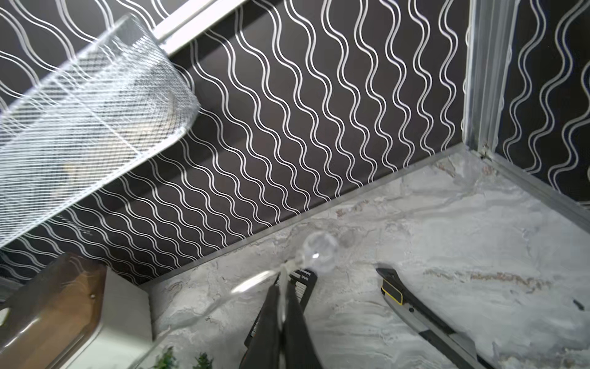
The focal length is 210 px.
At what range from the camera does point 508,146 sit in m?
0.391

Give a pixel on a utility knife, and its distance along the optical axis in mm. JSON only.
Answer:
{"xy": [412, 303], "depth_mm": 274}

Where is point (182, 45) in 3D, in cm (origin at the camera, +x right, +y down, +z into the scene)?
(-14.1, -17.2, 28.0)

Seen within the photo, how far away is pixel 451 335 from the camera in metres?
0.241

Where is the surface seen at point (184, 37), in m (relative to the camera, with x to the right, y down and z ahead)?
(-0.136, -0.179, 0.277)

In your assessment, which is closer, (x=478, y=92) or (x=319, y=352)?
(x=319, y=352)

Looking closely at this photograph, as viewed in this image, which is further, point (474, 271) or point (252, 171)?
point (252, 171)

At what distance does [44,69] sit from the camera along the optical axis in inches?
12.66

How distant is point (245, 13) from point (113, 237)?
0.581 m

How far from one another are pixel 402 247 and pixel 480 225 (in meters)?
0.114

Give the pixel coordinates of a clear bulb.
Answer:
(320, 255)

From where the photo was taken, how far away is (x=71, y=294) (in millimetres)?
363

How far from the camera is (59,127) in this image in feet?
0.759

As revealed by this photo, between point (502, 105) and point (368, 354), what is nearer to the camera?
point (368, 354)

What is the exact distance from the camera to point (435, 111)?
406 mm

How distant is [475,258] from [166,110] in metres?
0.448

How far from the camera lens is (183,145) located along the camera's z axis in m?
0.410

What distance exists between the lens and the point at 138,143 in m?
0.248

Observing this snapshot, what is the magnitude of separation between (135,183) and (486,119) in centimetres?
72.3
